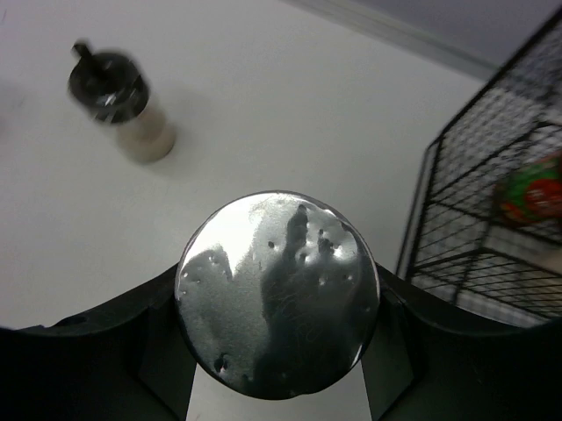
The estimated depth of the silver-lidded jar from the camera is 9 cm.
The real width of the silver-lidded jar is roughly 6 cm.
